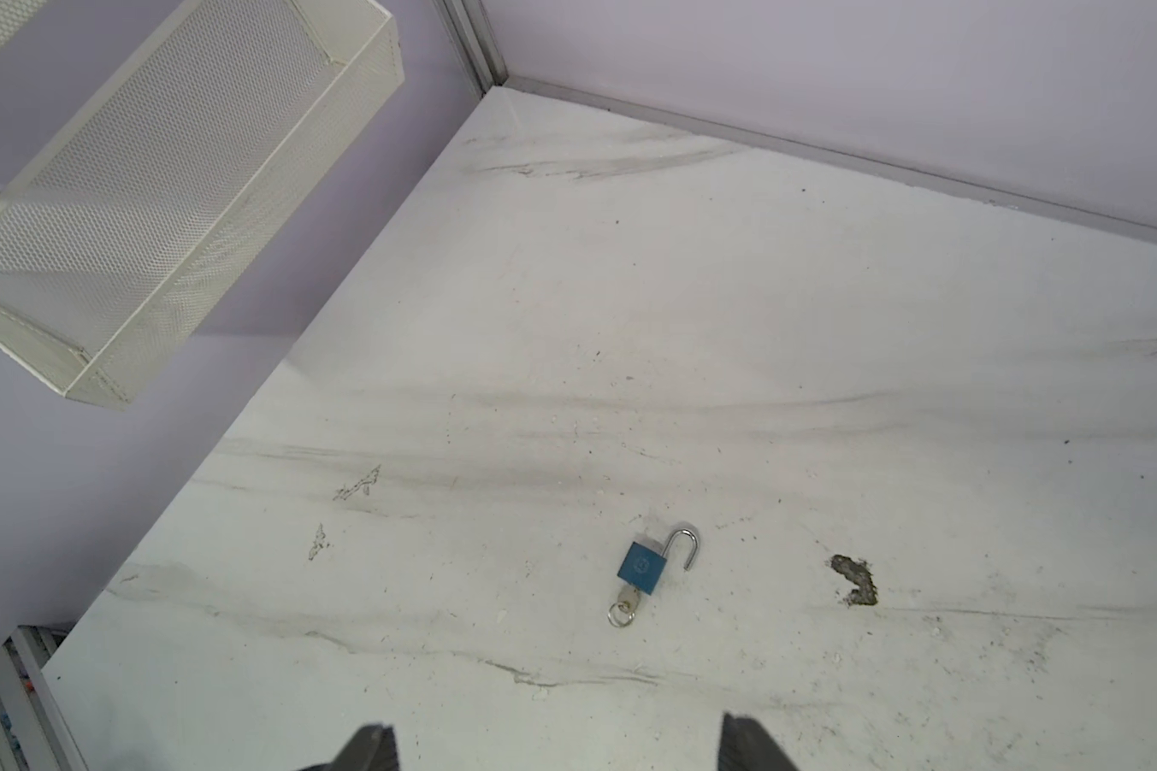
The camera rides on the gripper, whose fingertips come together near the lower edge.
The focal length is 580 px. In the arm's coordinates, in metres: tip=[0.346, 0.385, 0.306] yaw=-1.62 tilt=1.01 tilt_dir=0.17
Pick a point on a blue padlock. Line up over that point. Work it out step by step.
Blue padlock: at (644, 567)
Going straight down, the gripper lands at: (709, 757)
Error right in the picture ≈ -0.026 m
Error up in the picture ≈ 0.101 m
Picture right, in the arm's axes = (cos(yaw), sin(yaw)) = (cos(-1.62), sin(-1.62)) = (-0.049, -0.999)
Picture up, in the arm's axes = (-sin(yaw), cos(yaw)) = (0.999, -0.049)
Move = error right × picture right + error up × picture up = -0.026 × (-0.049, -0.999) + 0.101 × (0.999, -0.049) = (0.102, 0.021) m
Goal = tip + move = (0.346, 0.385) + (0.102, 0.021) = (0.448, 0.406) m
Distance to move = √(0.102² + 0.021²) = 0.104 m
Lined up already (within 0.02 m)? 0.104 ≥ 0.02, so no
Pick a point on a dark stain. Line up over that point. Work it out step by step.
Dark stain: at (857, 576)
Going straight down, the gripper lands at: (709, 757)
Error right in the picture ≈ 0.098 m
Error up in the picture ≈ 0.087 m
Picture right, in the arm's axes = (cos(yaw), sin(yaw)) = (cos(-1.62), sin(-1.62)) = (-0.049, -0.999)
Picture up, in the arm's axes = (-sin(yaw), cos(yaw)) = (0.999, -0.049)
Move = error right × picture right + error up × picture up = 0.098 × (-0.049, -0.999) + 0.087 × (0.999, -0.049) = (0.082, -0.102) m
Goal = tip + move = (0.346, 0.385) + (0.082, -0.102) = (0.428, 0.283) m
Distance to move = √(0.082² + (-0.102)²) = 0.131 m
Lined up already (within 0.02 m)? 0.131 ≥ 0.02, so no
